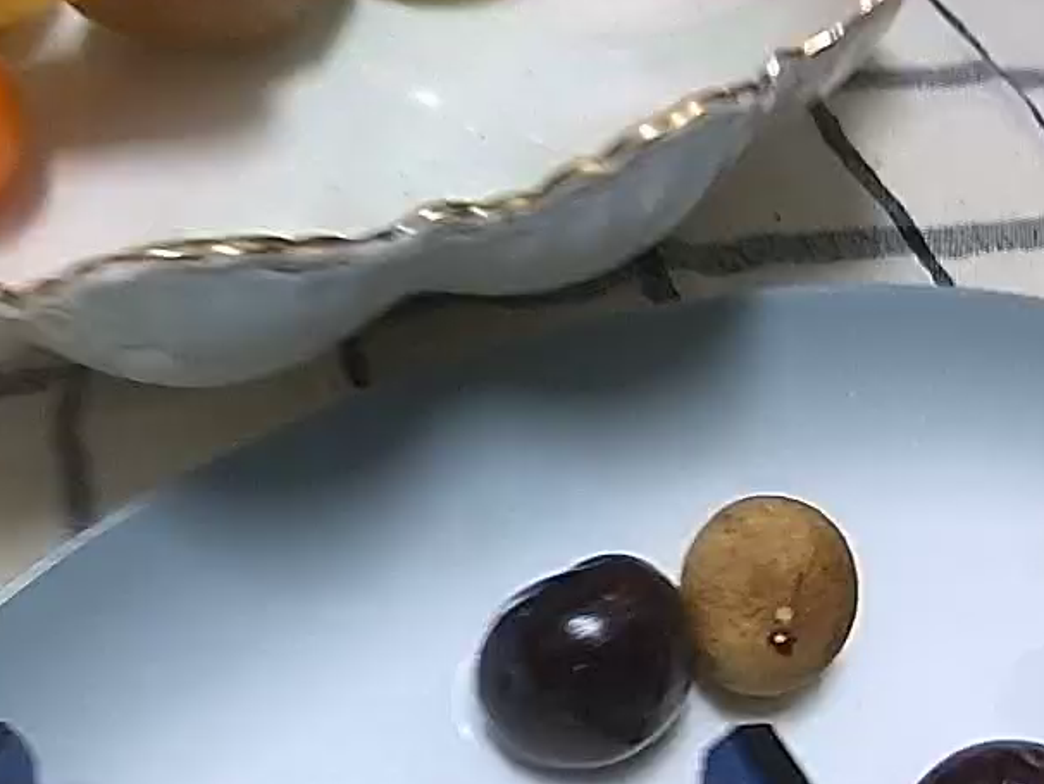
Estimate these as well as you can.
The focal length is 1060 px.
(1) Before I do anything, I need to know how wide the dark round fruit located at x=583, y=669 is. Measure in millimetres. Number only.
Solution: 29
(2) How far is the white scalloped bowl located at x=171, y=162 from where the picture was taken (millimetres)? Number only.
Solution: 211
